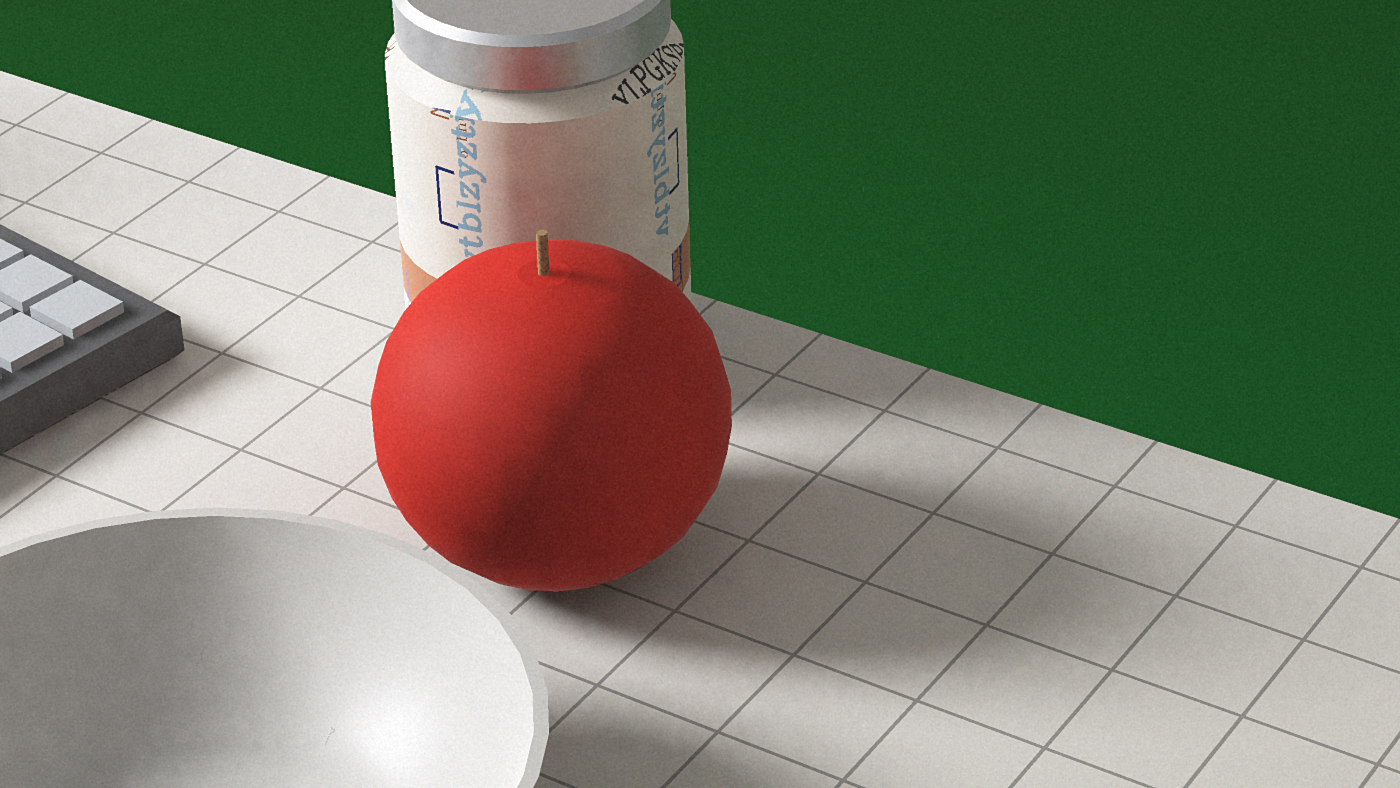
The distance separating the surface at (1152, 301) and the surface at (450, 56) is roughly 74 inches.
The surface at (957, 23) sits 119 inches from the camera.
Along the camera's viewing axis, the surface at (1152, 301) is 104 inches out.
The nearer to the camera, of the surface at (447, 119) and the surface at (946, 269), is the surface at (447, 119).
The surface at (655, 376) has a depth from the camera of 29 inches.
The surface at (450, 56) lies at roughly 31 inches from the camera.
